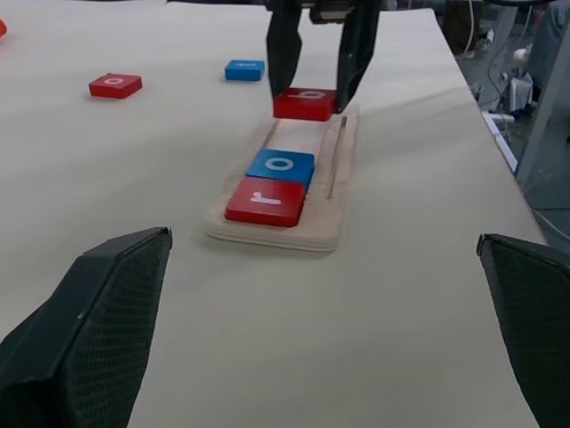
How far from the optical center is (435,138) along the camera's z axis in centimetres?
29.9

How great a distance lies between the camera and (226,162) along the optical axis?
10.18 inches

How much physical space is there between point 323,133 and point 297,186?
3.29 inches

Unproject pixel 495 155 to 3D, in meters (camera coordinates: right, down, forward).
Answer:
(0.132, -0.037, 0.282)

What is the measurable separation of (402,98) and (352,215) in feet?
0.60

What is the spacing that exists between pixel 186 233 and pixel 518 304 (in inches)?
5.81

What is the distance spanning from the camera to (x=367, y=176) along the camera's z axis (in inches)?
9.87

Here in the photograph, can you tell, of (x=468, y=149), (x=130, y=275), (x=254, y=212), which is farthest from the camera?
(x=468, y=149)

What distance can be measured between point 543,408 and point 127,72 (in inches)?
16.61

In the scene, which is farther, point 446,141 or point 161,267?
point 446,141

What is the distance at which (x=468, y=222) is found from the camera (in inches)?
8.50

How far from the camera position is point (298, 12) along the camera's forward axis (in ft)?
0.84

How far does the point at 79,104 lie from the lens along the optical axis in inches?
13.61

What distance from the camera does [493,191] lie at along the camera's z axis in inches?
9.57

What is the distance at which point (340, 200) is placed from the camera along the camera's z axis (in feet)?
0.73

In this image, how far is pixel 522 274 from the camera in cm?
8.4

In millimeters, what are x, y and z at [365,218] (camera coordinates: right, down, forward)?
(38, 2, 216)

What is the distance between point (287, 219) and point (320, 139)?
0.328 feet

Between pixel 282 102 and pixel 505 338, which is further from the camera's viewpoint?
pixel 282 102

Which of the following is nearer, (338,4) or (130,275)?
(130,275)

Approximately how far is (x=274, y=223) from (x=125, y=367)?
0.13m

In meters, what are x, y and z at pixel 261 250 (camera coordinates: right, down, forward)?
(-0.010, 0.016, 0.194)

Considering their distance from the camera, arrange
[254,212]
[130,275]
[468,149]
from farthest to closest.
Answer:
[468,149], [254,212], [130,275]
